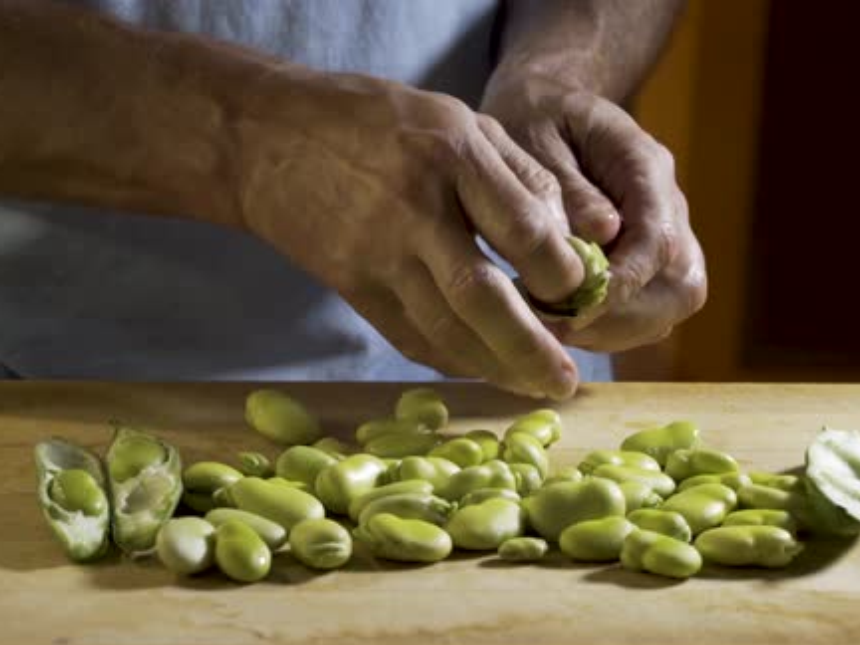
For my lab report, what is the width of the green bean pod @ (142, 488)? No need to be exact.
Approximately 3 cm.
